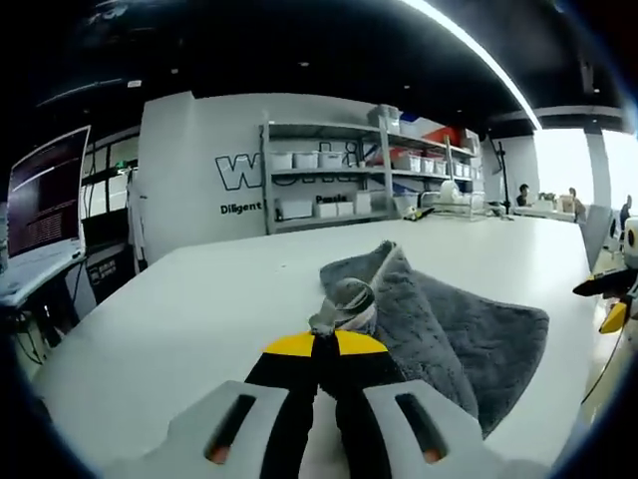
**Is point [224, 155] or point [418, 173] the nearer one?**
Point [224, 155].

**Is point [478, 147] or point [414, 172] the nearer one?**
Point [414, 172].

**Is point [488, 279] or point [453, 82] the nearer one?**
Point [488, 279].

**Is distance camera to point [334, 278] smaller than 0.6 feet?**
No.

